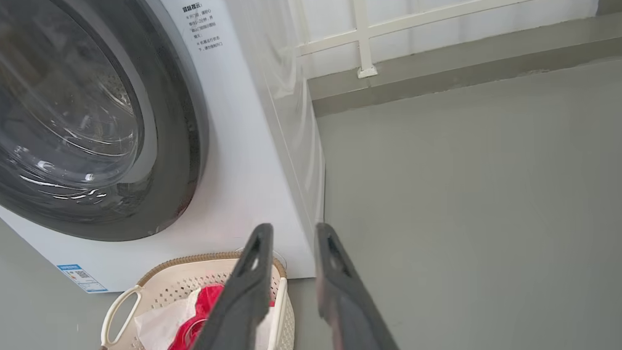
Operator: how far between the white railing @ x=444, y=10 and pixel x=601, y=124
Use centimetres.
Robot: about 68.5 centimetres
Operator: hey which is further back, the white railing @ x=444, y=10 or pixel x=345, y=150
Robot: the white railing @ x=444, y=10
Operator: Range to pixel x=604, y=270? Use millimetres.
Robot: about 527 millimetres
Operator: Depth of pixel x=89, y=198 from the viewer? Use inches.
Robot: about 19.9 inches
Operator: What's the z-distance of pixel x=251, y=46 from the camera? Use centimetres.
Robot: about 39.6 centimetres
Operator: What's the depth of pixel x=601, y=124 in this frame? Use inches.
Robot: about 33.9 inches
